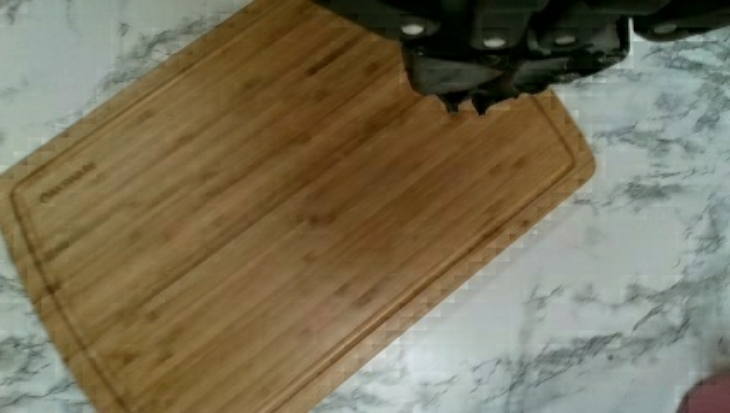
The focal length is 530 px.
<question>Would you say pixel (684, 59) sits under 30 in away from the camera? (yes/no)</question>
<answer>Yes</answer>
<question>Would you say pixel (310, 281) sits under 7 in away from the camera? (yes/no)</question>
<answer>No</answer>
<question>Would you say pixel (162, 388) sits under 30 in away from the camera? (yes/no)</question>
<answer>Yes</answer>
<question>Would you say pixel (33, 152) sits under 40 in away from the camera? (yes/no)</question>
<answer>Yes</answer>
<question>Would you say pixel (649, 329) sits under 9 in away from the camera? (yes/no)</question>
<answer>No</answer>
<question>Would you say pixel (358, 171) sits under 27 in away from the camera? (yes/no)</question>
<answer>Yes</answer>
